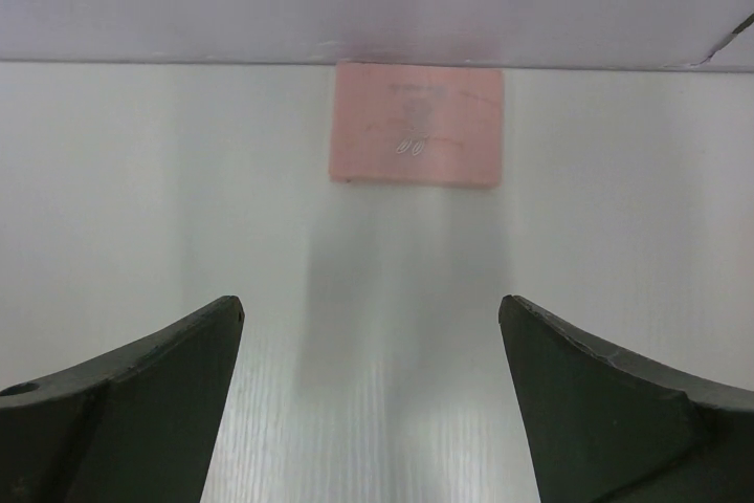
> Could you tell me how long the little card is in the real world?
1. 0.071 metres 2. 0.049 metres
1.
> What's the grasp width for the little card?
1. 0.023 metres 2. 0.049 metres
2.
